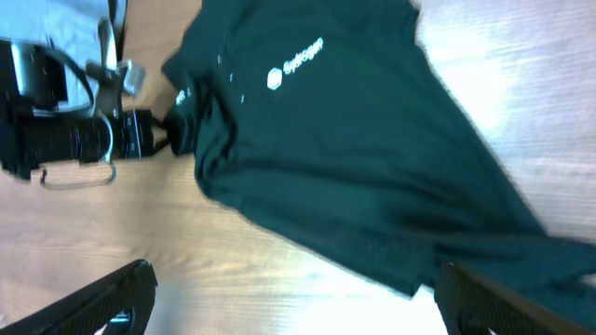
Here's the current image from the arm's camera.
Between pixel (242,186) and pixel (452,118), the lens is nearest to pixel (452,118).
From the camera's viewpoint, the closer of pixel (338,174) and pixel (210,212) is pixel (338,174).
The distance separating pixel (360,205) and pixel (338,174) is roughly 50 millimeters.
The distance separating pixel (242,186) and pixel (98,297) is roughly 371 millimeters.
Looking through the camera, pixel (157,128) is about 455 millimeters away.
